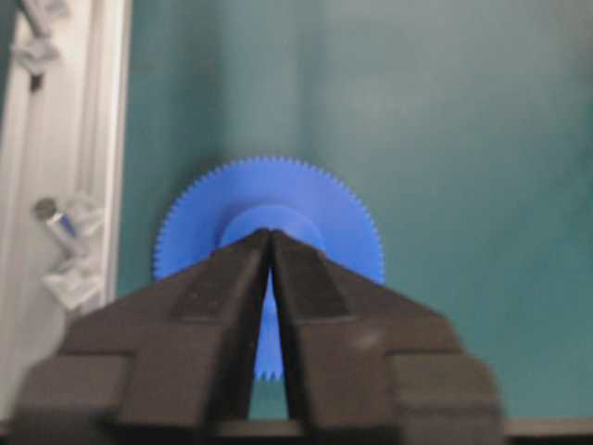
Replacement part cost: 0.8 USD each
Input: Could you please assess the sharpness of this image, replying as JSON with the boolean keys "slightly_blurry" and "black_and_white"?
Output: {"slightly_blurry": true, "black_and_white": false}
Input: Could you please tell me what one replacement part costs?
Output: One replacement part costs 0.8 USD.
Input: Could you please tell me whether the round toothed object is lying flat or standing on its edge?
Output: Lying flat
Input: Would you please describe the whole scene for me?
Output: A round blue disc with a finely toothed rim and a raised centre lies on a teal surface. Dark gripper fingers reach in from the bottom and cover part of it. A pale metal rail with some fittings attached runs along the left side.
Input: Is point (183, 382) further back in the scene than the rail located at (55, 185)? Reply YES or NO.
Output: NO
